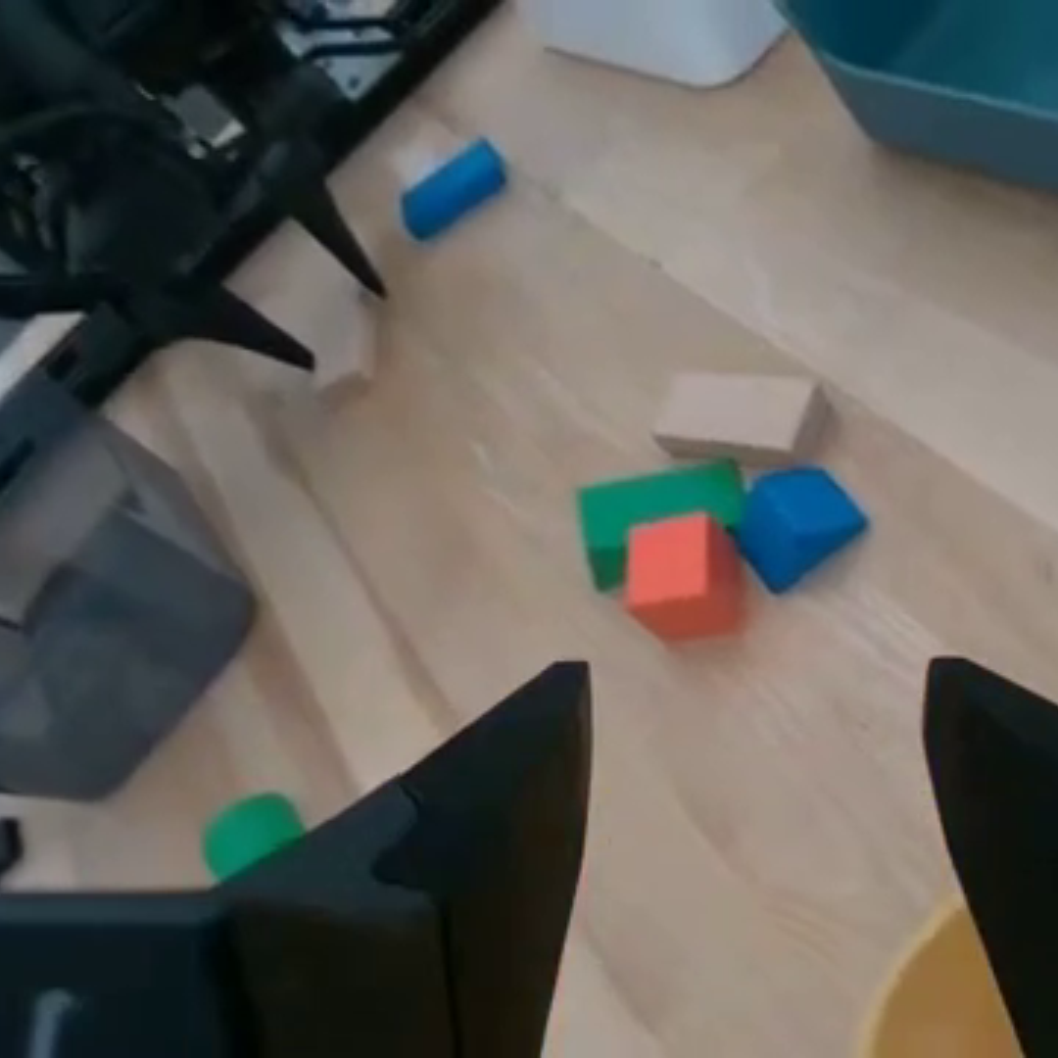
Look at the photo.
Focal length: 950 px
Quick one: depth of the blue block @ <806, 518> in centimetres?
30.7

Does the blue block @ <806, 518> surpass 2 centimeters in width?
yes

